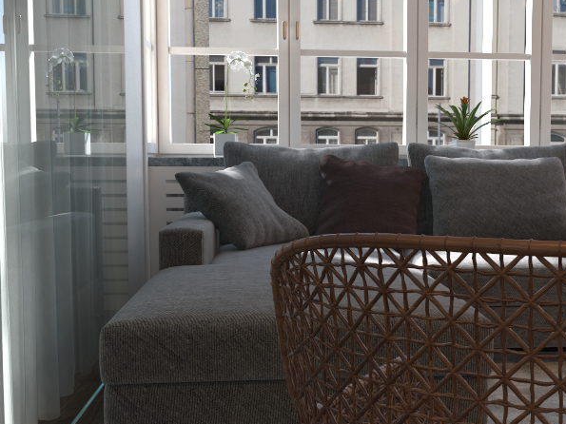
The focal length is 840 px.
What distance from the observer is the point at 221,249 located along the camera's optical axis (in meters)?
3.59

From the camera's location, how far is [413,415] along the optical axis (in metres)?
0.91

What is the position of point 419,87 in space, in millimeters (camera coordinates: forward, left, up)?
(4512, -740, 671)

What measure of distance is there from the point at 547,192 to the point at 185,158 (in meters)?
1.75

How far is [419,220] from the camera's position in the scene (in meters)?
3.84

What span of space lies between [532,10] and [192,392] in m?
3.27

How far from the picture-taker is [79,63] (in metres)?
2.72

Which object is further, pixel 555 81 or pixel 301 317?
pixel 555 81

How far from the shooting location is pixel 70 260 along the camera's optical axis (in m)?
2.58

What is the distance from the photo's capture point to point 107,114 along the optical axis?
3.18 metres

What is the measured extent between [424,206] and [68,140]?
183 centimetres

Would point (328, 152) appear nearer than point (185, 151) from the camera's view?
Yes

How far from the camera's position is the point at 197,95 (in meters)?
61.1

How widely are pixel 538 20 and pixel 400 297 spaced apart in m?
2.81

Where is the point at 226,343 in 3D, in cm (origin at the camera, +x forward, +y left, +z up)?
(204, 13, -32)

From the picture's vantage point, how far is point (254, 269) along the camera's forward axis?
9.02 feet

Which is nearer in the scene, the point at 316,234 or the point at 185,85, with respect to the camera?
the point at 316,234

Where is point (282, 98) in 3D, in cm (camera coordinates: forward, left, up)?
(451, 0, 60)

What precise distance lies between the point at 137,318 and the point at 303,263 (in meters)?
1.17

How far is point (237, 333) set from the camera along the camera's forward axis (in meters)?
2.05

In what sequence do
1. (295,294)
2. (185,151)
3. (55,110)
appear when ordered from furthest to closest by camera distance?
(185,151), (55,110), (295,294)

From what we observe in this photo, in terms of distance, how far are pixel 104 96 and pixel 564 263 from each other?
5.92 feet

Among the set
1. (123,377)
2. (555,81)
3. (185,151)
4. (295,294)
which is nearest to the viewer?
(295,294)
